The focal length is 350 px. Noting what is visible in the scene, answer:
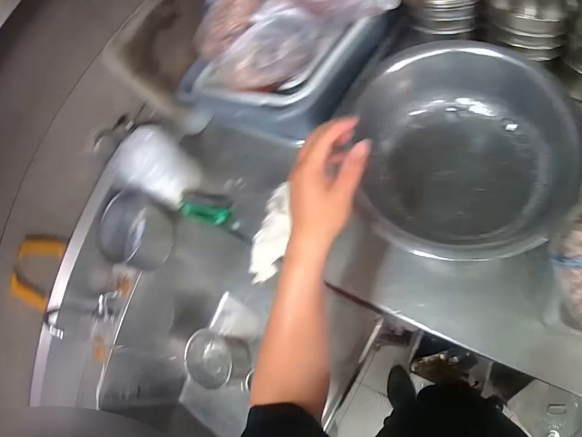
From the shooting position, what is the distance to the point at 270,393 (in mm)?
376

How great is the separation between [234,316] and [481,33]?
104.6 cm

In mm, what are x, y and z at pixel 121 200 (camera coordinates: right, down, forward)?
(-455, -52, 850)

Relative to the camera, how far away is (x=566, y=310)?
324mm

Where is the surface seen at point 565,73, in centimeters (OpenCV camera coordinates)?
(52.9, -31.9, 51.2)

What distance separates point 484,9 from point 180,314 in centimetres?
112.4

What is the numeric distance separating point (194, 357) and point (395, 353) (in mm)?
799

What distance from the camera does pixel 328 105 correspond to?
0.611m

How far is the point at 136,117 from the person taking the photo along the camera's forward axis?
800 millimetres

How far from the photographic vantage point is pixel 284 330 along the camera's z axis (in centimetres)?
38.2

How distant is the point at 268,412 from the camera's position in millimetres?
352

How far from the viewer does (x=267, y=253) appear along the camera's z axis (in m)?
0.642

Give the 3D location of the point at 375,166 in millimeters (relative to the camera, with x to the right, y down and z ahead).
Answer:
(146, -91, 602)

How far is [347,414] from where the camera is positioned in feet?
4.318

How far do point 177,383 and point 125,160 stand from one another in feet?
2.365

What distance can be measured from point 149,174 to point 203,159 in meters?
0.173

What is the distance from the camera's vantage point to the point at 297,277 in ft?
1.239
